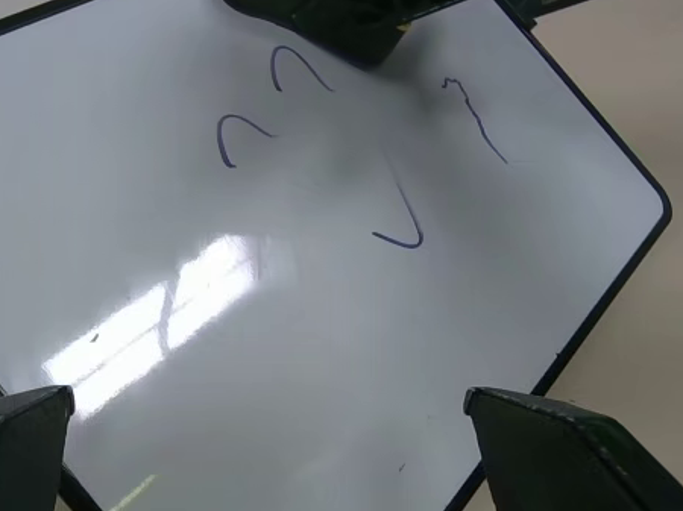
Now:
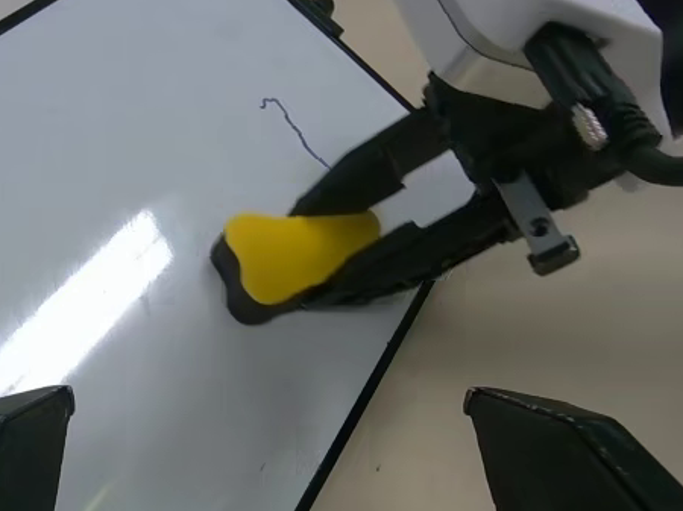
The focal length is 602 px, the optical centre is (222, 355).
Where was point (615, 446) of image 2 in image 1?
on the gripper
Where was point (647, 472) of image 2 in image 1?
on the gripper
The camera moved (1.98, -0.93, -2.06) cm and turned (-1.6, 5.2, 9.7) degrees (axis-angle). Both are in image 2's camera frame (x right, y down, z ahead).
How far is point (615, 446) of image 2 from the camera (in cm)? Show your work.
Match in image 1: it moves with the camera, so can't triangulate
Estimated depth ≈ 7.2 cm
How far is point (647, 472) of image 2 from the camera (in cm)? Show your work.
Match in image 1: it moves with the camera, so can't triangulate
Estimated depth ≈ 6.8 cm
